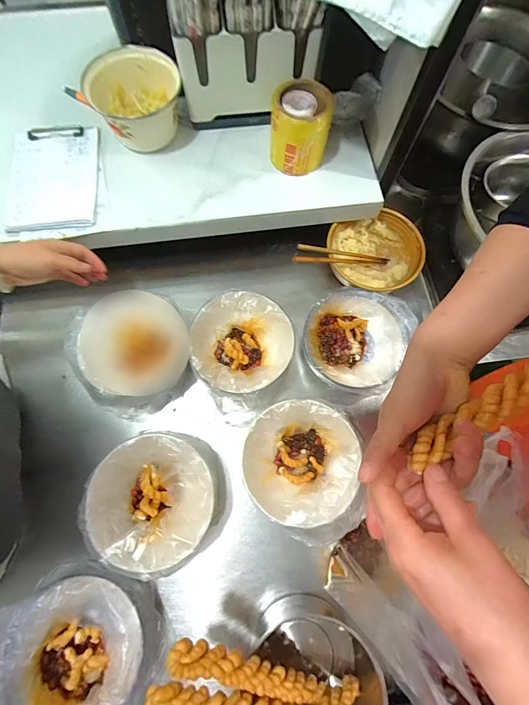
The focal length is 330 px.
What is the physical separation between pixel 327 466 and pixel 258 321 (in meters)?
0.263

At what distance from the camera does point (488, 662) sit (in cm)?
19.6

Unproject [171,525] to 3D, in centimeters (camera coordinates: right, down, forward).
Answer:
(-13.1, 24.4, 46.4)

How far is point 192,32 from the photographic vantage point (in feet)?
1.603

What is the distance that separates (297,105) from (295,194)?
0.128 m

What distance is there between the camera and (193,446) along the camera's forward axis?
487 millimetres

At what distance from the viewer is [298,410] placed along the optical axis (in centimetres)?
49.6

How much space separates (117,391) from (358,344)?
0.410 m

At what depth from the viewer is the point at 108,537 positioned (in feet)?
1.479

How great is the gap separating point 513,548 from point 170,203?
2.937 ft

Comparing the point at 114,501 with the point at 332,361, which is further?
the point at 332,361

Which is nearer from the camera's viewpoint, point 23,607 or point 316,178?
point 23,607

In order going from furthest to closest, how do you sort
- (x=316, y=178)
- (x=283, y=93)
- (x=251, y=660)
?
(x=316, y=178)
(x=283, y=93)
(x=251, y=660)

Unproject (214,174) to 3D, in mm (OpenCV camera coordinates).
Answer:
(-91, -325, 599)

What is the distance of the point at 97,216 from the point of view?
22.61 inches

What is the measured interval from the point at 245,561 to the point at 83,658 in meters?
0.241

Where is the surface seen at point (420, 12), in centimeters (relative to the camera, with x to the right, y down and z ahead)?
(16.9, -37.1, 35.8)

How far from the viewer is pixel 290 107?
0.511 metres

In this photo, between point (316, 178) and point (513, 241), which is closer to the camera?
point (513, 241)

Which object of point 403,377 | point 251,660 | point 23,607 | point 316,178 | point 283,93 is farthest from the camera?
point 316,178

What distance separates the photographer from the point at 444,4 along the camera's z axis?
346mm

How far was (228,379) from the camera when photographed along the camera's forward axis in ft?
1.682

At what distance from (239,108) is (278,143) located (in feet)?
0.377
